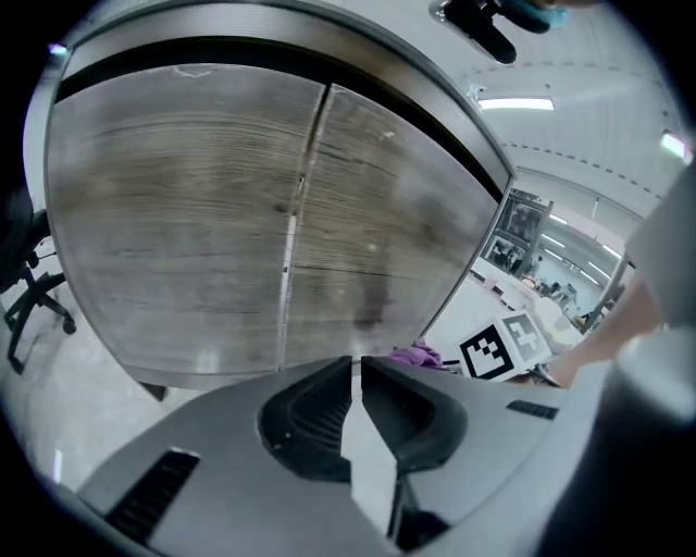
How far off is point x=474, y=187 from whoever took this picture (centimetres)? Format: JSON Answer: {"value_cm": 21.8}
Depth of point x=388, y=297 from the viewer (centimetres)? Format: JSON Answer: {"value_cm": 29.0}
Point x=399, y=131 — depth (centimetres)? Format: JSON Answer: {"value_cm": 14.3}
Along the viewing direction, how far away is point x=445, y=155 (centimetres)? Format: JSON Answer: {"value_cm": 17.3}
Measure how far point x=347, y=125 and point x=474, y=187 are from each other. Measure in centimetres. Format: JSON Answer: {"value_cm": 23.1}
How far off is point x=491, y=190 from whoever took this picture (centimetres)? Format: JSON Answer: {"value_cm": 23.6}
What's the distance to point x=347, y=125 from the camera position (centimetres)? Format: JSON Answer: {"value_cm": 12.7}
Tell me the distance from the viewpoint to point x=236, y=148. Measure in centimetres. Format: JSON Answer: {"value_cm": 10.6}
